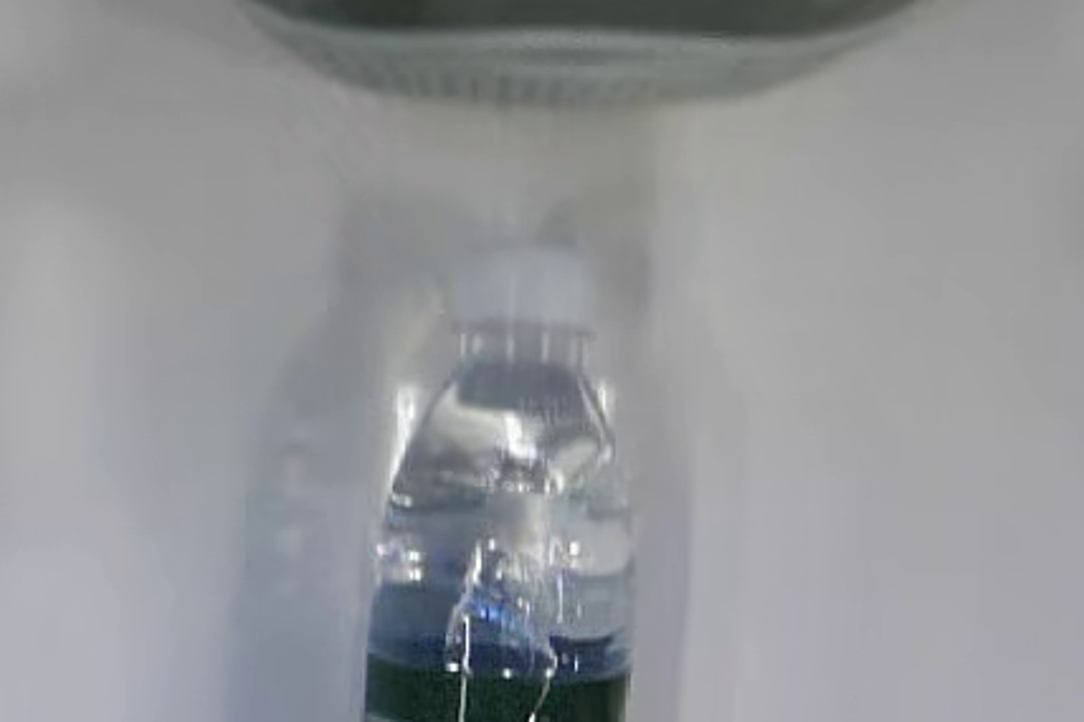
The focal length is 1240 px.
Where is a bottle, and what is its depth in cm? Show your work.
Position in the image: (500, 624)
Edges: (371, 633), (629, 655)
Apparent size = sqrt((629 - 371)^2 + (655 - 633)^2) = 259 px
Real size: about 5.7 cm
Depth = focal length * real size / apparent size = 1240 * 5.7 / 259 = 27.3 cm
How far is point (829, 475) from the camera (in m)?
0.309
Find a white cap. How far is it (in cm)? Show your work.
Position in the image: (528, 282)
Edges: (454, 282), (591, 288)
Apparent size = sqrt((591 - 454)^2 + (288 - 282)^2) = 137 px
Real size: about 3.0 cm
Depth = focal length * real size / apparent size = 1240 * 3.0 / 137 = 27.2 cm
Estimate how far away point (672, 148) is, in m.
0.305
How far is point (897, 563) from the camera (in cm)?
30.9
